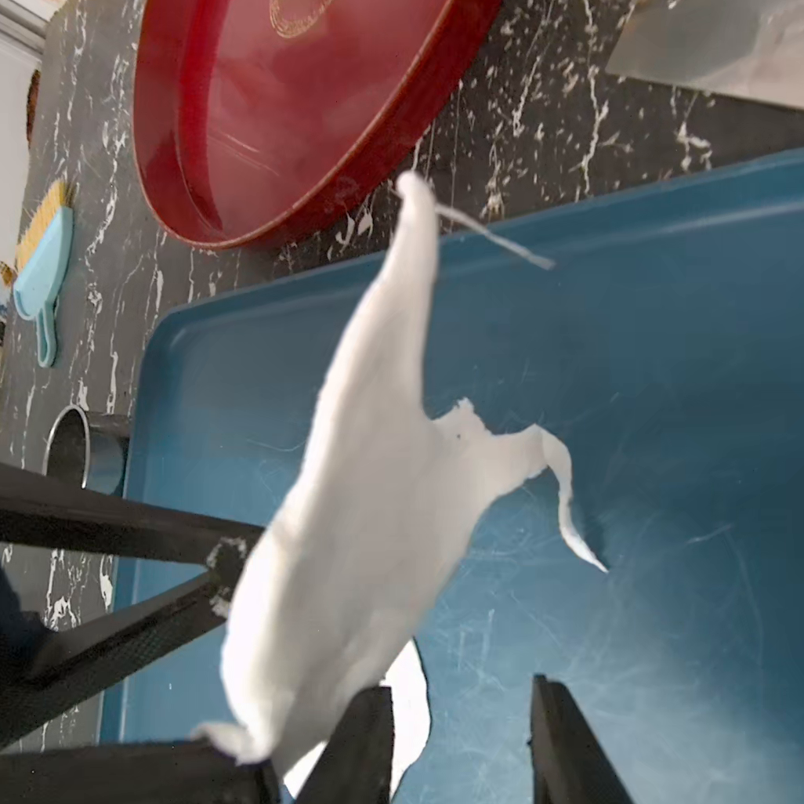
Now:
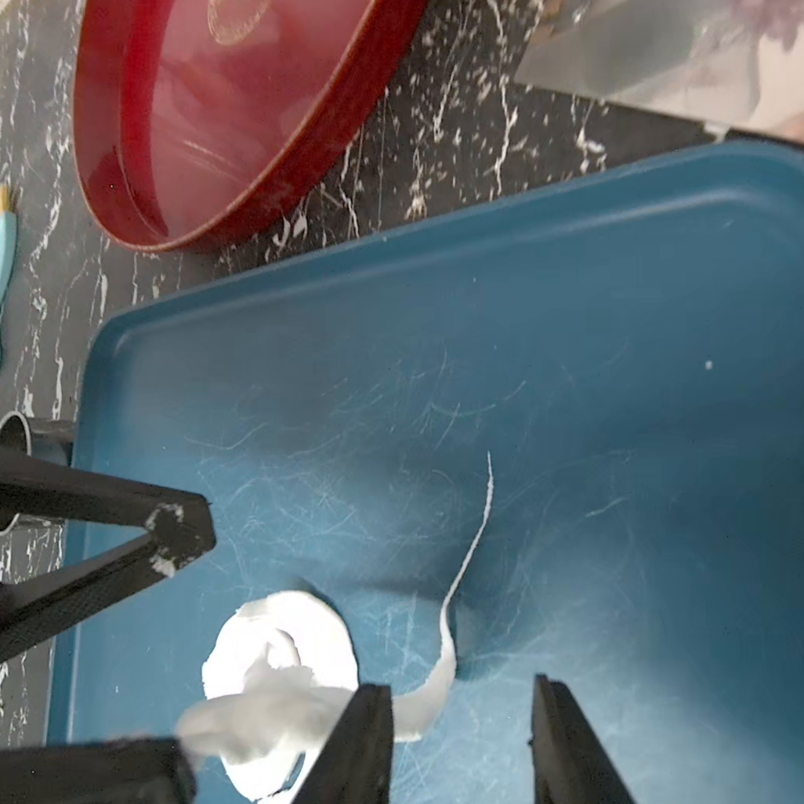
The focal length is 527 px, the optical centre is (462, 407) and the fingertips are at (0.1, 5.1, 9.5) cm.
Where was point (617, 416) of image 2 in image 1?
[726, 434]
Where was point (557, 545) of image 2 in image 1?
[655, 571]
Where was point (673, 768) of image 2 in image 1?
out of view
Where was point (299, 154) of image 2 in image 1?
[370, 149]
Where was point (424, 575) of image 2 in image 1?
[502, 594]
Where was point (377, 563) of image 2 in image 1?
[449, 579]
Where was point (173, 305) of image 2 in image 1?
[231, 302]
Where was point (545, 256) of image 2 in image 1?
[643, 259]
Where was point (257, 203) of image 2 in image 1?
[321, 200]
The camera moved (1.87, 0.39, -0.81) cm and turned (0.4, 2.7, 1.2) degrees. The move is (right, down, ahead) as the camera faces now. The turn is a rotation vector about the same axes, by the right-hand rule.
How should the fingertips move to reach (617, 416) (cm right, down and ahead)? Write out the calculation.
In image 1: (726, 434)
Lens distortion: small
Without the rotation = (726, 434) rotated by (-0.4, -2.7, -1.2) degrees = (696, 432)
Shift in x = 696 - 617 = 79 px
Pixels from centre = 696 - 462 = 234 px
Depth = (focal length * move right - pixels from centre * move ahead) / shift = (527 * 1.87 - 234 * (-0.81)) / 79 = (985.49 - (-189.54)) / 79 = 1175.03 / 79 = 14.9 cm
Right of the camera = (x - centre x) * depth / focal length = (617 - 462) * 14.9 / 527 = 4.4 cm
Down from the camera = (y - centre y) * depth / focal length = (416 - 407) * 14.9 / 527 = 0.3 cm
Offset = (right, down, depth) - fingertips = (4.4, 0.3, 14.9) - (0.1, 5.1, 9.5) = (4.3, -4.8, 5.4) cm
Between the fingers? no
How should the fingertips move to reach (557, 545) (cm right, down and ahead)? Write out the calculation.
In image 1: (655, 571)
Lens distortion: small
Without the rotation = (655, 571) rotated by (-0.4, -2.7, -1.2) degrees = (631, 569)
Shift in x = 631 - 557 = 74 px
Pixels from centre = 631 - 462 = 169 px
Depth = (focal length * move right - pixels from centre * move ahead) / shift = (527 * 1.87 - 169 * (-0.81)) / 74 = (985.49 - (-136.89)) / 74 = 1122.38 / 74 = 15.2 cm
Right of the camera ≈ 2.7 cm
Down from the camera ≈ 3.7 cm
Offset = (right, down, depth) - fingertips = (2.7, 3.7, 15.2) - (0.1, 5.1, 9.5) = (2.6, -1.4, 5.7) cm
Between the fingers? no
